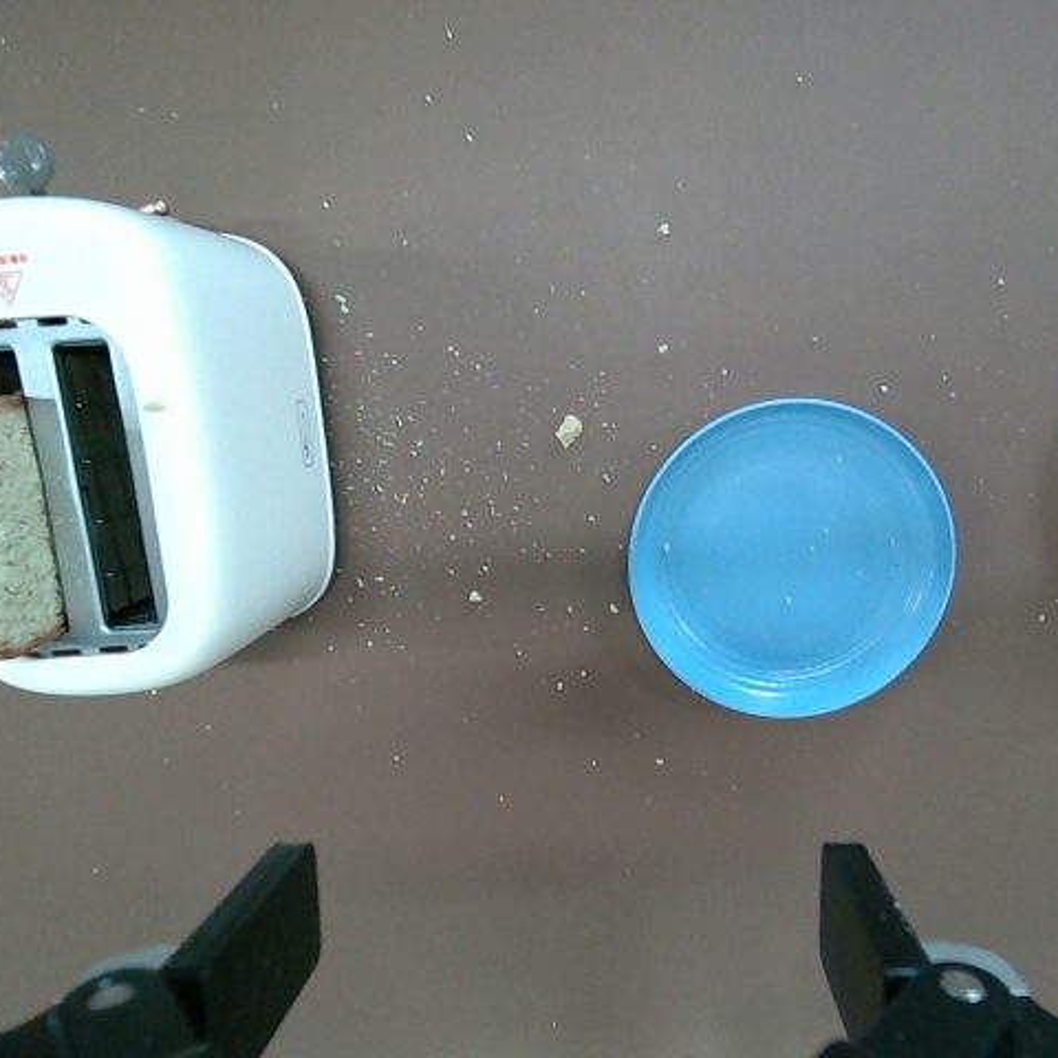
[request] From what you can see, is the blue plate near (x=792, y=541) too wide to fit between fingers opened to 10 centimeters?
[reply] Yes.
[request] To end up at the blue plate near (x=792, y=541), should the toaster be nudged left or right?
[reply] Right.
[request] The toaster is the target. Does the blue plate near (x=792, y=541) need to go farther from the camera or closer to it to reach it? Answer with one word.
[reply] Closer.
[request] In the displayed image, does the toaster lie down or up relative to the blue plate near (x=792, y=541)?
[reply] Up.
